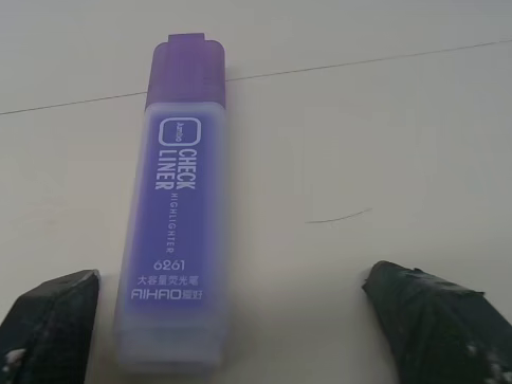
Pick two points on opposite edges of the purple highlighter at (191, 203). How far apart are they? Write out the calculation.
Real size ≈ 2.3 cm
Opposite edges: (132, 203), (227, 203)
Size in the image = 227 − 132 = 95 px
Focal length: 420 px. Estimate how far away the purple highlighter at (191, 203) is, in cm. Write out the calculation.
Depth = focal length × real size / size in the image = 420 × 2.3 / 95 = 10.2 cm
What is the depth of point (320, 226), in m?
0.114
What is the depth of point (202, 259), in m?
0.088
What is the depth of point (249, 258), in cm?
10.9
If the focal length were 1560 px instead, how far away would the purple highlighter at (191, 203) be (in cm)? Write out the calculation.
Depth = focal length × real size / size in the image = 1560 × 2.3 / 95 = 37.8 cm
